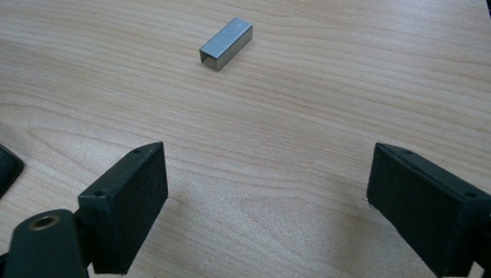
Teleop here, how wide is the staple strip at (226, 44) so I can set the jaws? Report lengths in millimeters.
Approximately 15 millimeters.

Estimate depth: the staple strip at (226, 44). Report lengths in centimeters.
Its depth is about 14.0 centimeters.

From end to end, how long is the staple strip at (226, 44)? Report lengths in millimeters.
37 millimeters.

